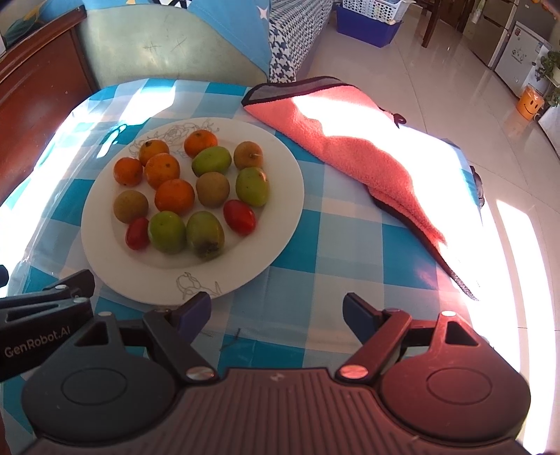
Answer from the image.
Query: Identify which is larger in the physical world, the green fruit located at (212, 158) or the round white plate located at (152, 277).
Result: the round white plate
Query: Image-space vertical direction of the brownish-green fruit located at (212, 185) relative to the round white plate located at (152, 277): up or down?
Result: up
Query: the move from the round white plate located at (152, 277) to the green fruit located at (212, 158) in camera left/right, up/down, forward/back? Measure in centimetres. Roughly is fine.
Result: right: 4cm, up: 10cm, forward: 4cm
